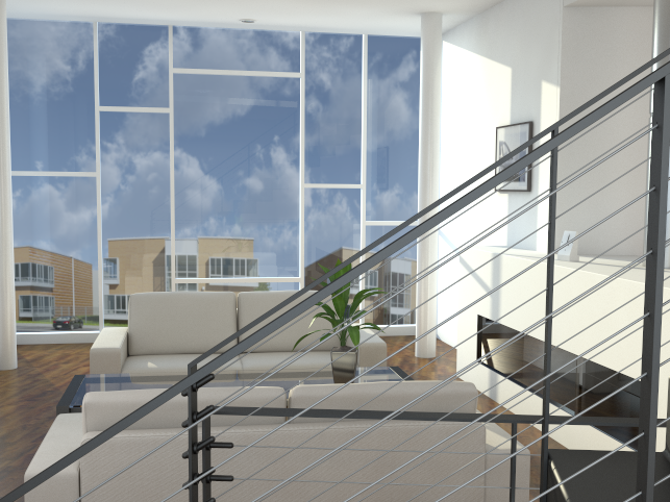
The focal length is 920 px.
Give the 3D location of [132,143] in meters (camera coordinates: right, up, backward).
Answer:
(-1.53, 0.82, -7.12)

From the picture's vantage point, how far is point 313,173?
24.2ft

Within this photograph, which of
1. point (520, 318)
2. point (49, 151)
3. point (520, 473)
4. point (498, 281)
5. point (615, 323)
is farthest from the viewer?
point (49, 151)

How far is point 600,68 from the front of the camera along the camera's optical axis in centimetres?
507

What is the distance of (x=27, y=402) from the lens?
5142mm

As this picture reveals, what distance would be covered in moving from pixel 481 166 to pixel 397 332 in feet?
5.86

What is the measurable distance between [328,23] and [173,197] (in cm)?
176

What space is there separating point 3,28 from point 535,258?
362 cm

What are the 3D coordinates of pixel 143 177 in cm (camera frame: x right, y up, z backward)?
(-146, 56, -715)

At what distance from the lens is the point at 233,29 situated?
720cm

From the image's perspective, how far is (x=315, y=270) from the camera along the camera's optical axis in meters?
7.43

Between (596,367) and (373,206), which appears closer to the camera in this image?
(596,367)

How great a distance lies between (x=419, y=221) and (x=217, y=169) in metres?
1.73

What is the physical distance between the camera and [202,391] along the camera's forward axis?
9.53ft

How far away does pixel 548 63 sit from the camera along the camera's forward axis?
17.2 ft

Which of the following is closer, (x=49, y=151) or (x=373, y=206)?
(x=49, y=151)

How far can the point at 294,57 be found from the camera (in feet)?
23.9

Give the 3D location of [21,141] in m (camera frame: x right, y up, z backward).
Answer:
(-2.32, 0.81, -6.98)

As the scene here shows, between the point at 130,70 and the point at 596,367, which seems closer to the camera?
the point at 596,367

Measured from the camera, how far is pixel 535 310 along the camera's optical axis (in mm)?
4643

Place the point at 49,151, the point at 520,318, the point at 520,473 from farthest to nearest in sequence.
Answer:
the point at 49,151 > the point at 520,318 > the point at 520,473

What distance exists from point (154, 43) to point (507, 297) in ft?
11.8

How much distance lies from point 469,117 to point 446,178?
68 cm
